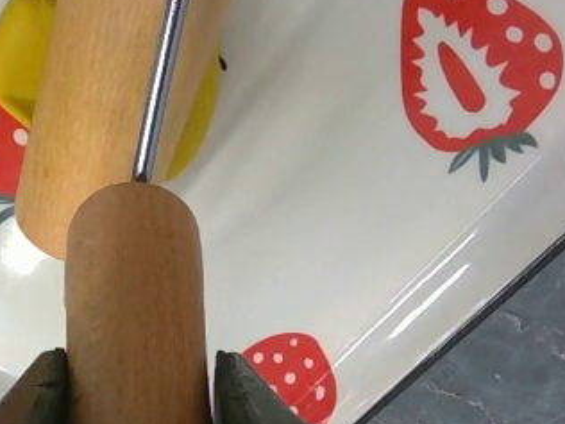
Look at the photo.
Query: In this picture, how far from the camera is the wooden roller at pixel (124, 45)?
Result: around 175 millimetres
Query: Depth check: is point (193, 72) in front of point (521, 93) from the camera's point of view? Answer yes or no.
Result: yes
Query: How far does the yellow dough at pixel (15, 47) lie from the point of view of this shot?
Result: around 211 millimetres
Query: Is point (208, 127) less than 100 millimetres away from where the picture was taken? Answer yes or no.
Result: no
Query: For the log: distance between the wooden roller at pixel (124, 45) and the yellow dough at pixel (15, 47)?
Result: around 53 millimetres
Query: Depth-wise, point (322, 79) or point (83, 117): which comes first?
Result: point (83, 117)
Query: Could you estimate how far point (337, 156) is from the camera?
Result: around 256 millimetres
